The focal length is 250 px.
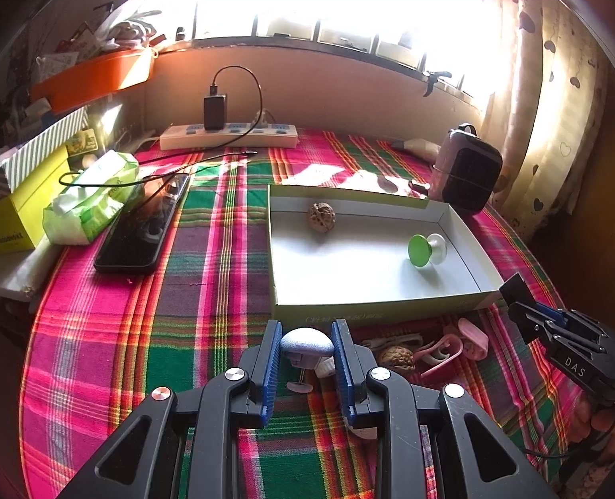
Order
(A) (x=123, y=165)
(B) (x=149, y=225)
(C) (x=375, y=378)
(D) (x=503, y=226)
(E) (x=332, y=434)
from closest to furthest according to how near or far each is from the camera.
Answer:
(C) (x=375, y=378), (E) (x=332, y=434), (B) (x=149, y=225), (A) (x=123, y=165), (D) (x=503, y=226)

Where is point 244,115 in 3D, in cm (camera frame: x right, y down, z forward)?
(-14.3, -30.9, 49.2)

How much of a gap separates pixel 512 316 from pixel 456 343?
0.07 metres

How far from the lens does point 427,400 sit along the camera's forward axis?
0.06 metres

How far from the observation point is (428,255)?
8.84 inches

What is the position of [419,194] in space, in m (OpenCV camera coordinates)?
(0.183, -0.092, 0.368)

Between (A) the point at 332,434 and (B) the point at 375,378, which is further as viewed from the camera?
(A) the point at 332,434

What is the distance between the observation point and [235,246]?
225mm

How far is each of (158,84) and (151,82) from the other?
2.0cm

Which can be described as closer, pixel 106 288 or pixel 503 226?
pixel 106 288

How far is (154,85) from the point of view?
15.04 inches

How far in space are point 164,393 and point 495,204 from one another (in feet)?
2.14

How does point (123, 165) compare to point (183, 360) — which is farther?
point (123, 165)

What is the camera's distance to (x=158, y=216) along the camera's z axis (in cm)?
22.3

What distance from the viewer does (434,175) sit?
33.5cm

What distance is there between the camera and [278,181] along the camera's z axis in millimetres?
314

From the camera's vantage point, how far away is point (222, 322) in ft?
0.55

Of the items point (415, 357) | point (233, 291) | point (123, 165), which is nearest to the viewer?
point (415, 357)

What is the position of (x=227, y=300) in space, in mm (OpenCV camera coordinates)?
(-62, 39, 181)

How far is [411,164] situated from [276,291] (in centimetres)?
46.4

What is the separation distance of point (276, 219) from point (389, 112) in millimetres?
474

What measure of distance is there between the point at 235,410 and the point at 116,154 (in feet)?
1.10

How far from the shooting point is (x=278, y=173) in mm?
334
